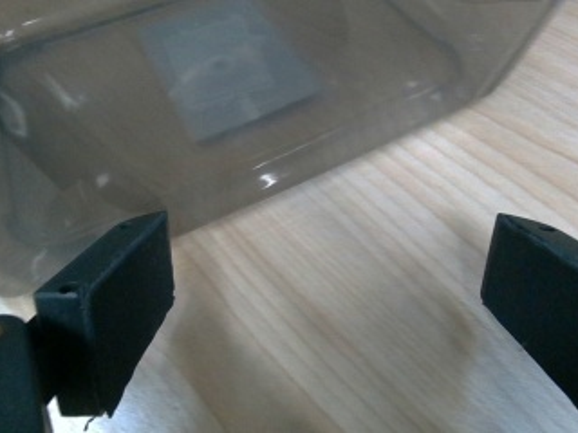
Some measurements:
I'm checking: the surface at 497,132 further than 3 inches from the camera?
Yes
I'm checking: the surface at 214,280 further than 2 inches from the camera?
Yes
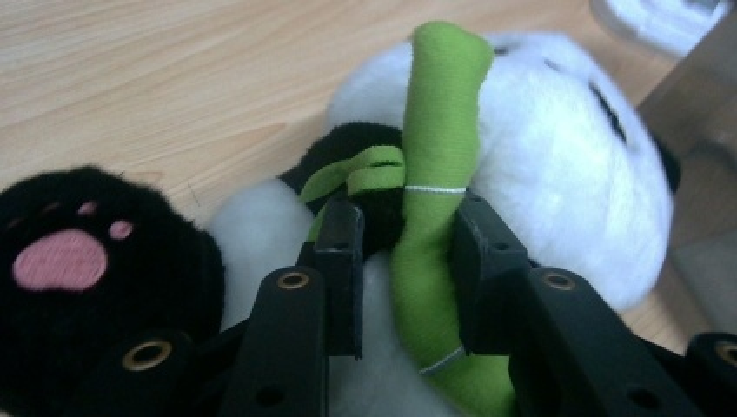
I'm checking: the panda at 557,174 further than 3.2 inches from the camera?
Yes
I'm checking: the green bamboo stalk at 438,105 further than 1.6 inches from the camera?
Yes
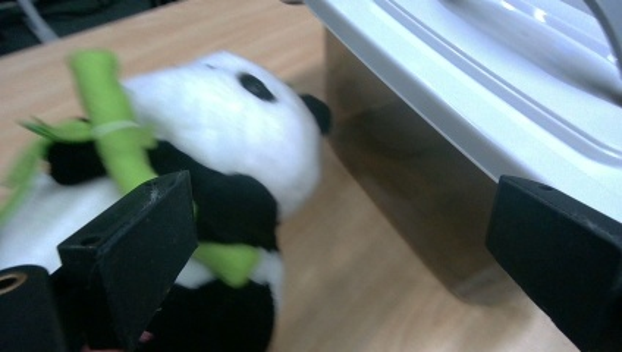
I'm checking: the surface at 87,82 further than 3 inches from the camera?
Yes
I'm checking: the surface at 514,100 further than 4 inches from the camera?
Yes
